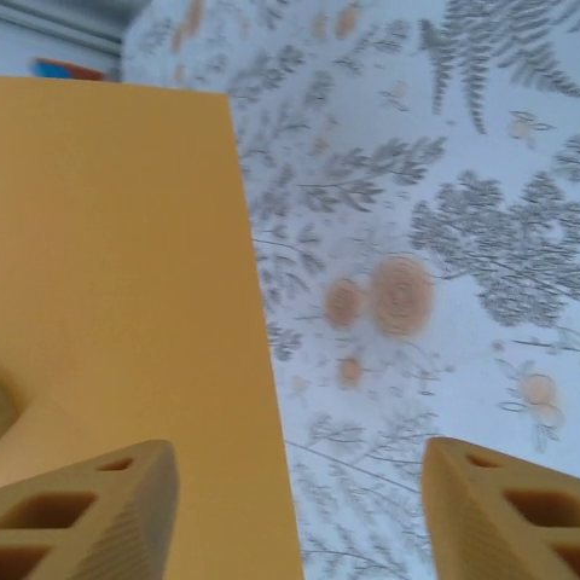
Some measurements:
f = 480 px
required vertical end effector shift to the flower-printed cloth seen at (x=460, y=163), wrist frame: up: 2.9 cm
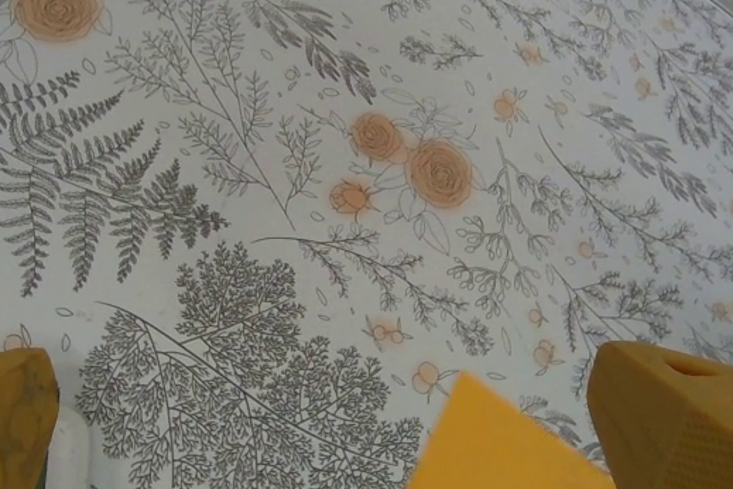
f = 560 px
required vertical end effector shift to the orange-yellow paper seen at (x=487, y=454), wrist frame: down: 16.4 cm
